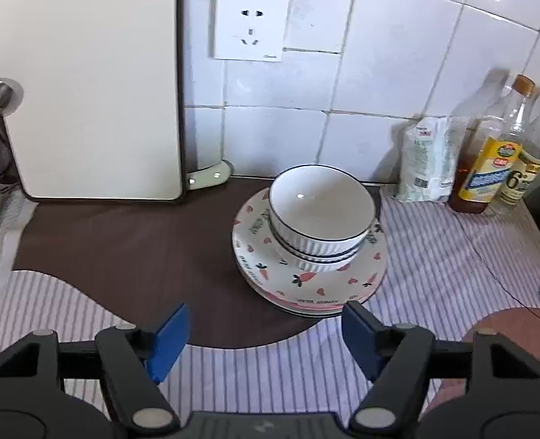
The camera's distance to the point at 475,103 comes out to 52.7 cm.
Between the point at 523,133 and the point at 125,30, the nearer to the camera turns out to be the point at 125,30.
In camera coordinates, the point at 39,246 has a depth of 47.4 cm.
The point at 371,415 lies at roughly 6.0 cm from the camera.
Between the point at 230,78 and the point at 39,246, the distance is 36.6 cm.
Seen from the camera, the point at 345,277 lies at a depth of 47.5 cm.
The point at 230,78 sits 49.7 cm from the camera.
